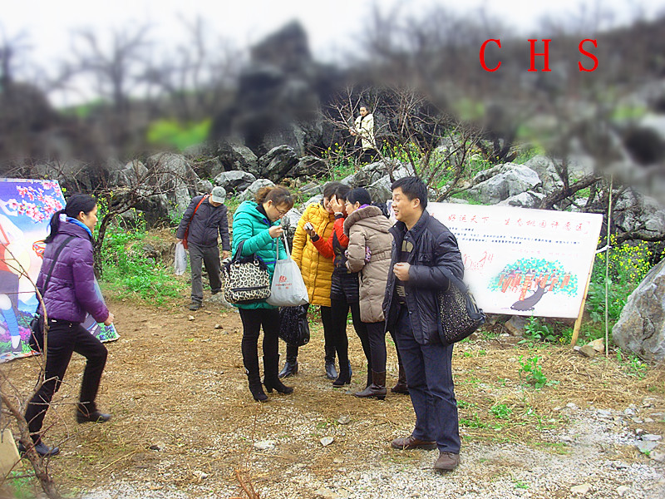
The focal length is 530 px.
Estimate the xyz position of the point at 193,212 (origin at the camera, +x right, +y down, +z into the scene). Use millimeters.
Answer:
(-2091, -556, 7914)

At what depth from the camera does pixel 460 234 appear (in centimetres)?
644

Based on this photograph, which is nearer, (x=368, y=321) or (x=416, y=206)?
(x=416, y=206)

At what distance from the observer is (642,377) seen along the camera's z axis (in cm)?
503

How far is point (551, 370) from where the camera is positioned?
17.4 ft

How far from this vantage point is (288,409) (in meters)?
4.30

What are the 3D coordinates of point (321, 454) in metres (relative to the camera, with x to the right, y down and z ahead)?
(-0.08, 1.38, 3.55)

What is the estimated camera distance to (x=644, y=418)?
4188mm

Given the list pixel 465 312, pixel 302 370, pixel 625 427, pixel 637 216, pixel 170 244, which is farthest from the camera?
pixel 170 244

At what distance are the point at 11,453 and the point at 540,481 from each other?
2.96 meters

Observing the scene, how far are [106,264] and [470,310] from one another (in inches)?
312

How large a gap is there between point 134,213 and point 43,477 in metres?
9.49

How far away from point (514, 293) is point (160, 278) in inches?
223

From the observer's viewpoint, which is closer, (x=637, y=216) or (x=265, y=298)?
(x=265, y=298)

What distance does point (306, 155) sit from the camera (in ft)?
5.49

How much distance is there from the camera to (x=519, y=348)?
607 centimetres

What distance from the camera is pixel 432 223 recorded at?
10.6 feet

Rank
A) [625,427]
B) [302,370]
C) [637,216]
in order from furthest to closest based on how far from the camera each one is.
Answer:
[637,216] > [302,370] > [625,427]

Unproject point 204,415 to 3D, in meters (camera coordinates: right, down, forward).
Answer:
(-1.02, 1.33, 4.23)

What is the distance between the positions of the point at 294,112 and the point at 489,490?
2748 millimetres

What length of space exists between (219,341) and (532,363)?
12.0ft

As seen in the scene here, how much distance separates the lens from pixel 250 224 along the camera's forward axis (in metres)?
4.16

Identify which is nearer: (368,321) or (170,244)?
(368,321)
